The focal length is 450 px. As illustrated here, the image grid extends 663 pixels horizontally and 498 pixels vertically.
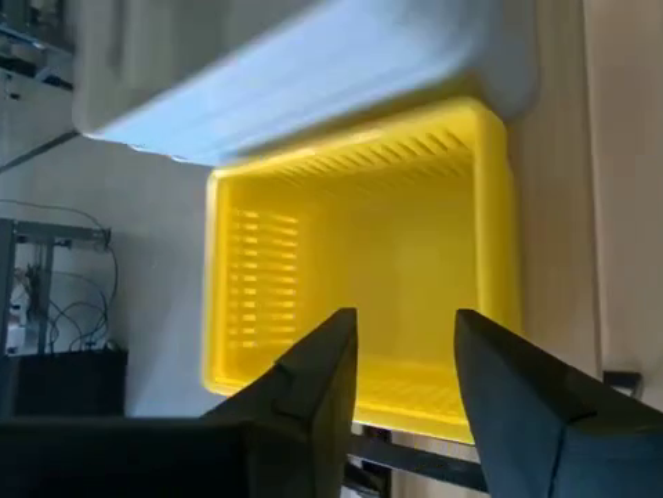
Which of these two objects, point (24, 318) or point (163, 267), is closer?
point (163, 267)

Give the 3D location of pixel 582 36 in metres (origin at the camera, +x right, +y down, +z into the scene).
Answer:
(0.115, -0.097, 0.195)

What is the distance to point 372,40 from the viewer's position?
0.138 m

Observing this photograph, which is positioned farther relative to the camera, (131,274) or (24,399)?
(131,274)

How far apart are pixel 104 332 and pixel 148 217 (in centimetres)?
76.6

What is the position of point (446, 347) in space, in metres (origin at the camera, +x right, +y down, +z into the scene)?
(0.057, 0.049, 0.217)

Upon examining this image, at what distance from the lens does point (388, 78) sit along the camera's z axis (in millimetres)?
161

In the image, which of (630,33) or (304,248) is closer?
(304,248)

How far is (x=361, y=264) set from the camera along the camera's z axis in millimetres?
258

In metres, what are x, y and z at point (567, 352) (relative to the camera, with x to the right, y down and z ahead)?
(0.101, 0.044, 0.182)

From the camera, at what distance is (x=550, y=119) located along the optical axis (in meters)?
0.197

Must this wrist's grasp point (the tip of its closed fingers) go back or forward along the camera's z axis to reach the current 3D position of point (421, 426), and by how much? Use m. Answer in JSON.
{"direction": "forward", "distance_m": 0.050}

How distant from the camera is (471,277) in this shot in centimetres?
21.3

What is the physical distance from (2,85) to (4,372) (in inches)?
136.70

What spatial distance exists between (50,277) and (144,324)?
3.157ft

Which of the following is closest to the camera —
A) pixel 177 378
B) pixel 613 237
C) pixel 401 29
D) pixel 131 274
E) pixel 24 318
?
pixel 401 29

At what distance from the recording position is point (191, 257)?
2193 mm

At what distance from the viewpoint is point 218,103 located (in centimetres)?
17.3

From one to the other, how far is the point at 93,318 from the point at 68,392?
51.3cm

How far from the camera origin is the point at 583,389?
63 millimetres

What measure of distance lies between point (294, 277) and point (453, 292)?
0.092 meters

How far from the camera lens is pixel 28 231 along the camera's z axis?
267.4 centimetres

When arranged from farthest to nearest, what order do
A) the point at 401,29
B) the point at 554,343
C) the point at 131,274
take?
the point at 131,274 → the point at 554,343 → the point at 401,29

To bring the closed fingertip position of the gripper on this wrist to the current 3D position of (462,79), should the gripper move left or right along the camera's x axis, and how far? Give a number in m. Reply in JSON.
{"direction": "right", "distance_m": 0.029}

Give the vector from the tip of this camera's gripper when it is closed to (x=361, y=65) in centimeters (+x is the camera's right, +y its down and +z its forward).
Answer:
(-1.0, -8.2, 4.4)

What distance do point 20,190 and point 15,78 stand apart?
1.170 m

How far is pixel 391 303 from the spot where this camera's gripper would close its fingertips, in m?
0.135
